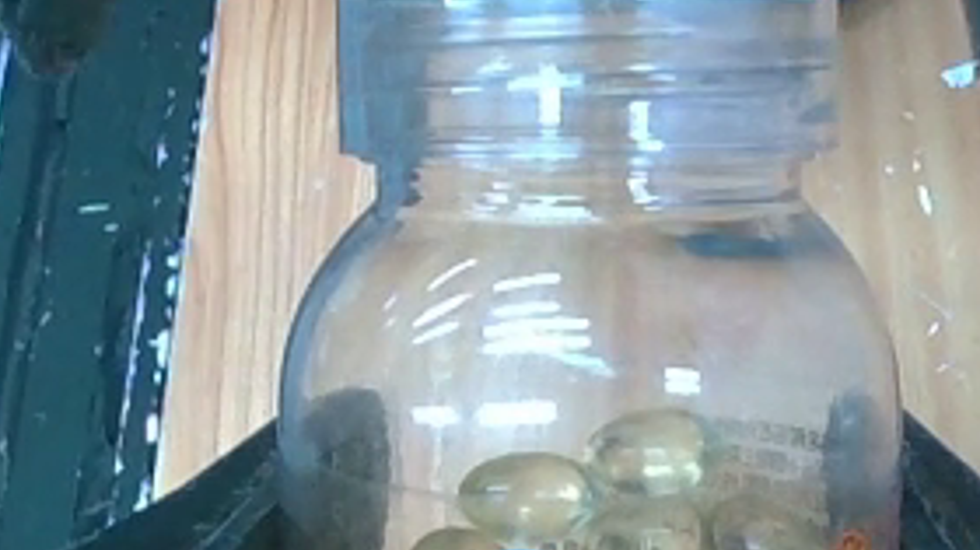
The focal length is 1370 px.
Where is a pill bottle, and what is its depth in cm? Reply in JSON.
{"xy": [593, 404], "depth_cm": 8.9}
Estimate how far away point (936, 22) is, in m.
0.403
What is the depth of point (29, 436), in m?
0.370
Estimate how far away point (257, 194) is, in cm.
39.5
